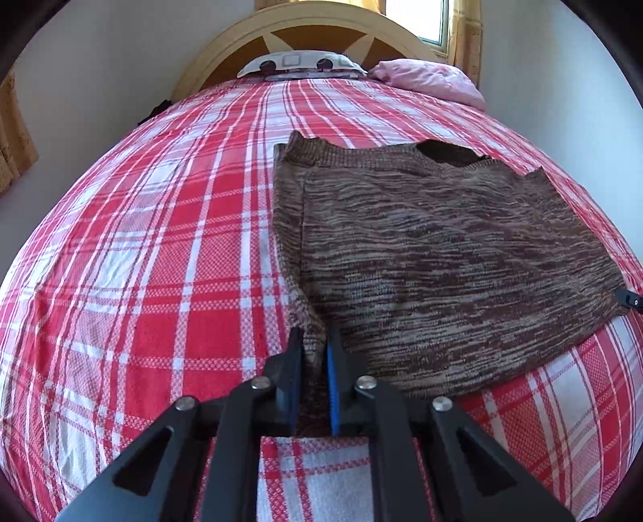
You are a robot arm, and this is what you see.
What distance separates the point at (124,307) from the camera? Use a full sentence.
Measured from the camera, the point at (124,307) is 13.6 cm away.
What distance separates the point at (321,221) from the camera? Use a full sentence.
Measured from the camera, the point at (321,221) is 16.4 cm away.
What distance separates the point at (489,325) from the camera? Use a full sentence.
Measured from the camera, the point at (489,325) is 11.6 cm away.
What distance separates the point at (338,289) from the camera? Use a full sentence.
Measured from the camera, the point at (338,289) is 13.2 cm away.
What distance separates the point at (388,308) from the camera? Use a full sentence.
Measured from the camera, the point at (388,308) is 12.5 cm away.
What distance separates the point at (168,111) from the camera? Use a full sentence.
Measured from the camera, the point at (168,111) is 65.3 cm away.
